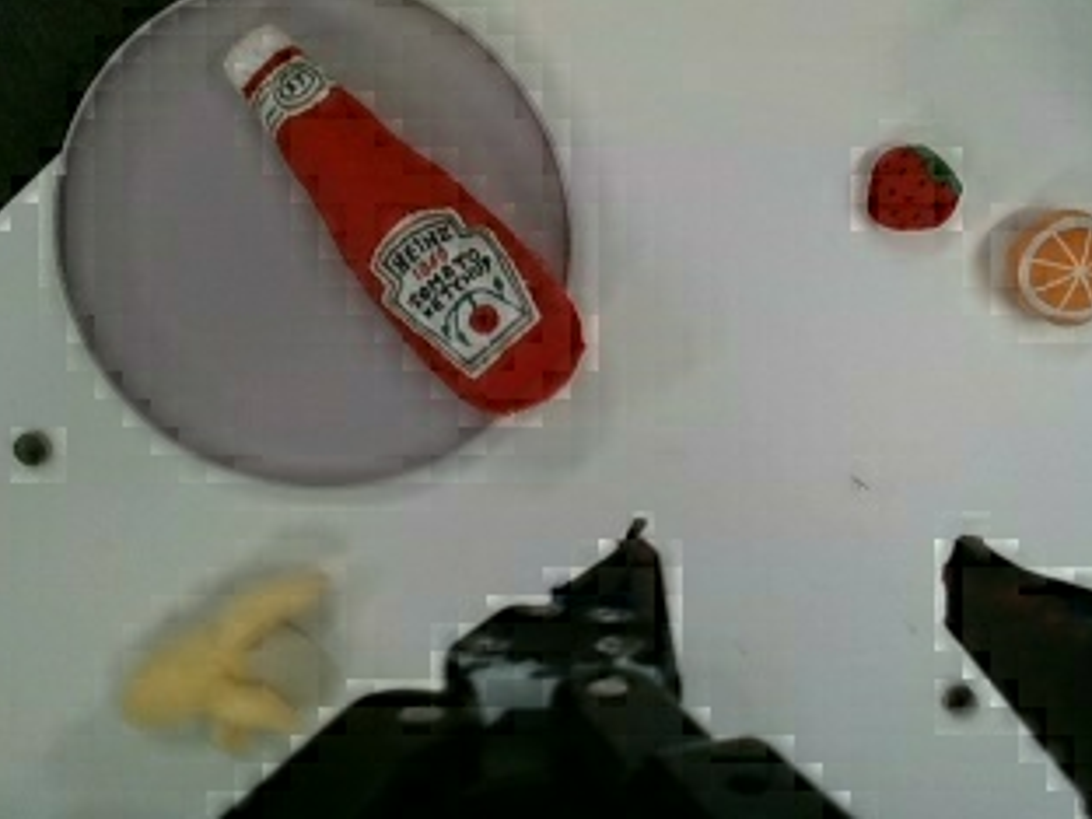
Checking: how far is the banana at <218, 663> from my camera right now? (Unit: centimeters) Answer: approximately 51.8 centimeters
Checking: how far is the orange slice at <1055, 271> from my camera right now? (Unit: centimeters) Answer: approximately 53.2 centimeters
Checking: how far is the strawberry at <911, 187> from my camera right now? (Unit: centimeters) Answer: approximately 53.9 centimeters
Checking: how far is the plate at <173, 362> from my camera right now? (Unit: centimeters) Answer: approximately 51.0 centimeters
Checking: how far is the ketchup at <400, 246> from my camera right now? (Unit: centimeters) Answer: approximately 47.3 centimeters
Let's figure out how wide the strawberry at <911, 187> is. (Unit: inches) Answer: approximately 1.8 inches
